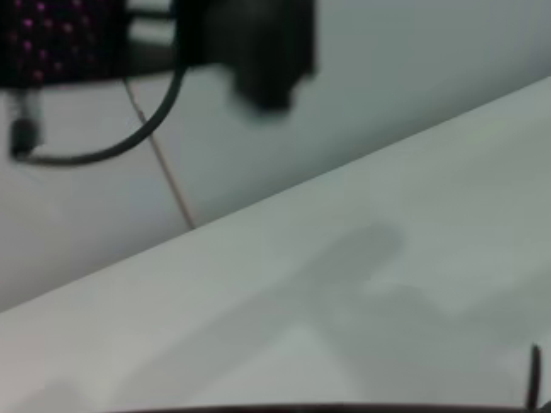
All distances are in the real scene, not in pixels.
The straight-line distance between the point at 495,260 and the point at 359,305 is 0.082 m.
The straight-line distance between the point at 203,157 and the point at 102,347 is 0.161 m.
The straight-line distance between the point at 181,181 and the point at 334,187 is 0.110 m.
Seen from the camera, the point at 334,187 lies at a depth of 0.730 m.
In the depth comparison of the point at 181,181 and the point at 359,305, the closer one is the point at 359,305.
